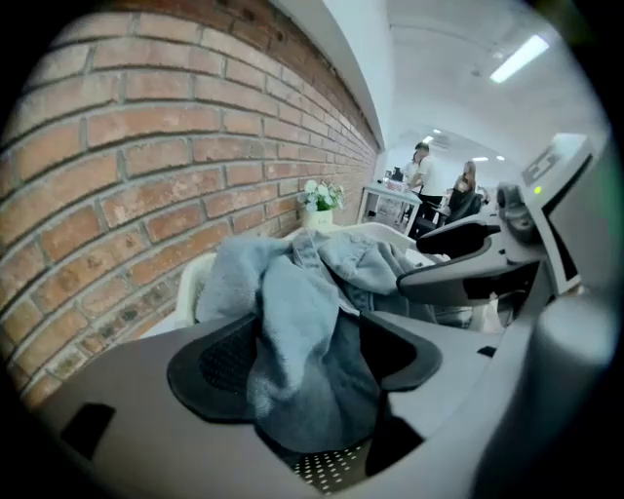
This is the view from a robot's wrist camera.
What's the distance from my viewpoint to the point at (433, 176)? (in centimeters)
167.6 cm

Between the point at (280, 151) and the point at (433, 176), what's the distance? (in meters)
2.437 m

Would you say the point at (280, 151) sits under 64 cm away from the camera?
yes

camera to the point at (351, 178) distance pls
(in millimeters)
1178 mm

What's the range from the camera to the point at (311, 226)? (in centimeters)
54.6 cm

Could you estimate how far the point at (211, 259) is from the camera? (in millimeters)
165 mm

